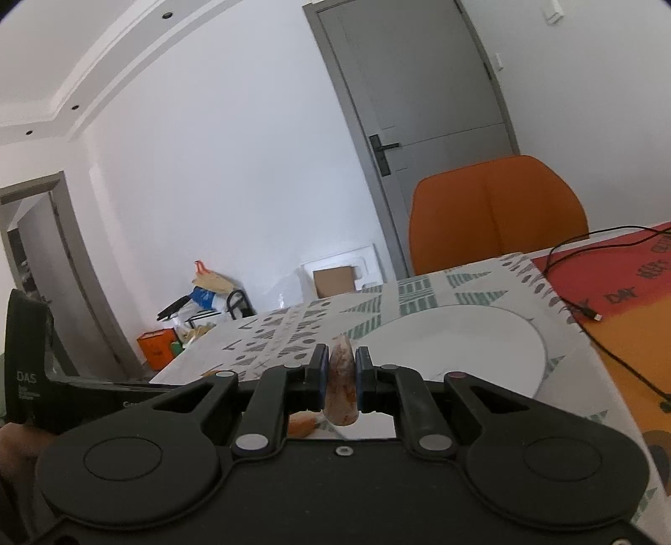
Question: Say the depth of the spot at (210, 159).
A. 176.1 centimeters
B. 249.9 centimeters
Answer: A.

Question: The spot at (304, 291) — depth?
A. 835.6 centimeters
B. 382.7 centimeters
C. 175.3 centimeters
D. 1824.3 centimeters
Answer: C.

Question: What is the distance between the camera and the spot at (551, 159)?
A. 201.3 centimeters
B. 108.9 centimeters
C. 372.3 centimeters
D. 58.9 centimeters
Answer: B.

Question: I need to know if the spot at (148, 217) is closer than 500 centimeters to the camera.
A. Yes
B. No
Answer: A.

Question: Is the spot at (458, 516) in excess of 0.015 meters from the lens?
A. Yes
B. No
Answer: A.

